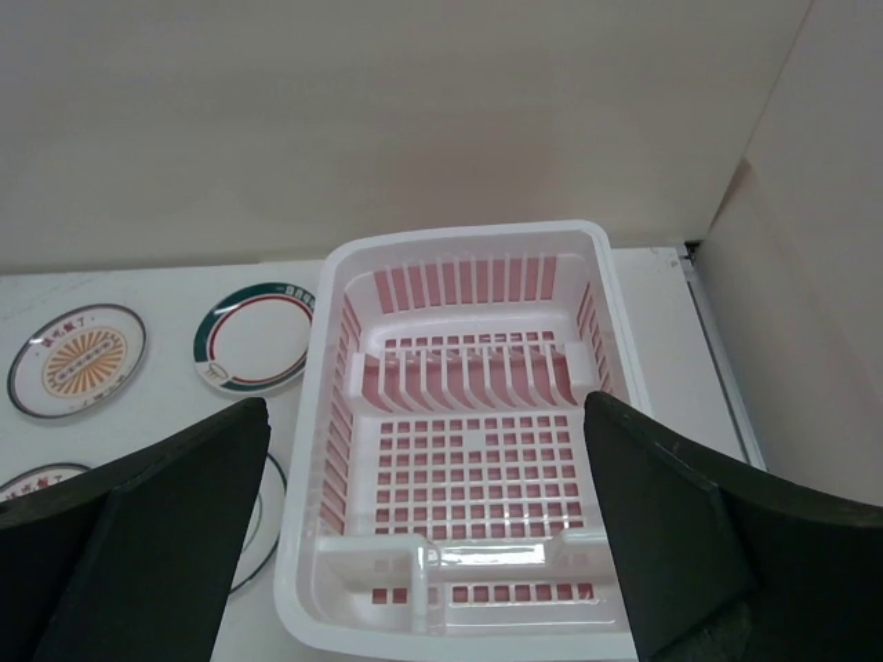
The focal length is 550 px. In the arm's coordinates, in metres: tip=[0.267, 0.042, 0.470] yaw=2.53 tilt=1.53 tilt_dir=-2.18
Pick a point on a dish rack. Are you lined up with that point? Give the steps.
Dish rack: at (443, 530)
Where the gripper would land, going straight down: (477, 647)
Gap right in the image ≈ -0.030 m
Gap up in the image ≈ 0.107 m
Image right, in the arm's axes = (cos(yaw), sin(yaw)) = (cos(2.53), sin(2.53)) = (-0.819, 0.574)
Image up, in the arm's axes = (-sin(yaw), cos(yaw)) = (-0.574, -0.819)
Move = gap right × image right + gap up × image up = -0.030 × (-0.819, 0.574) + 0.107 × (-0.574, -0.819) = (-0.037, -0.105) m
New position = tip + move = (0.267, 0.042) + (-0.037, -0.105) = (0.230, -0.063) m
Distance to move = √((-0.037)² + (-0.105)²) = 0.111 m
Lined up (within 0.02 m)? 0.111 ≥ 0.02, so no
